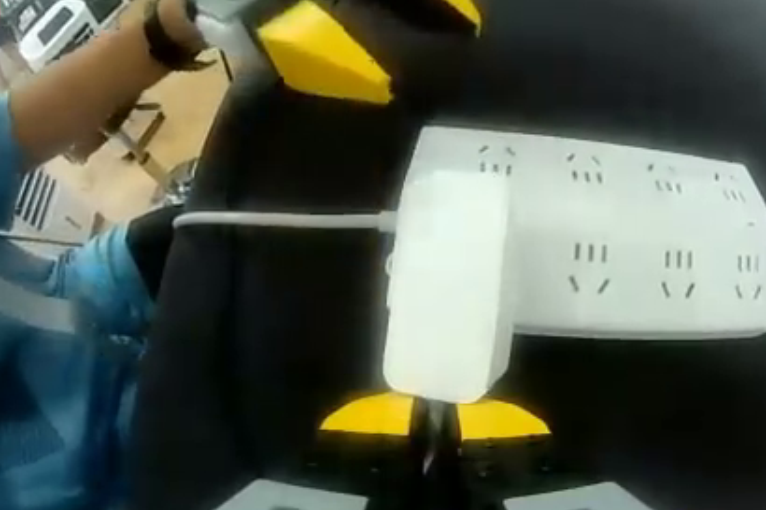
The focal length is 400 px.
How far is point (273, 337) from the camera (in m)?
0.184
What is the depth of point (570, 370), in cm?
16.8
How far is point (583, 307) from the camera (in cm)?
15.7
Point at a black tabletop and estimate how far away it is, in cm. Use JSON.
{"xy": [733, 43], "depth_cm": 28.3}
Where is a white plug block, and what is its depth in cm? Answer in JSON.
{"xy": [445, 284], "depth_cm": 11.2}
